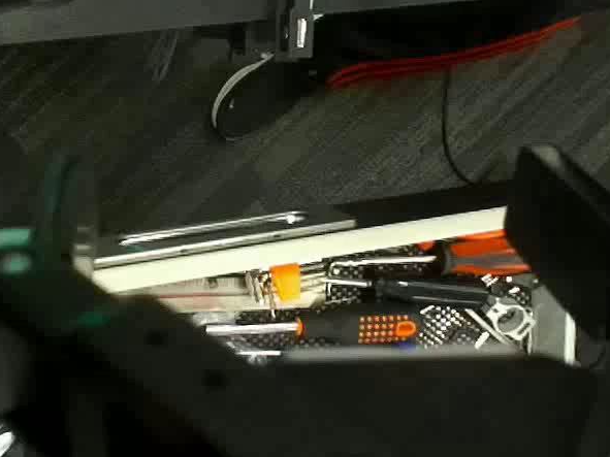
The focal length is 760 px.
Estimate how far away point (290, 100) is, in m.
1.441
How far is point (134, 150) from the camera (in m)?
1.371
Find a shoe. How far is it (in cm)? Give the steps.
Position in the image: (263, 89)
Edge pixels: (210, 121), (310, 65)
Size in the image = sqrt((310 - 210)**2 + (121 - 65)**2) = 115 px
True size ~ 21.9 cm
Distance from the camera = focal length * true size / size in the image = 760 * 21.9 / 115 = 144.7 cm
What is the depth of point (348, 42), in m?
1.335
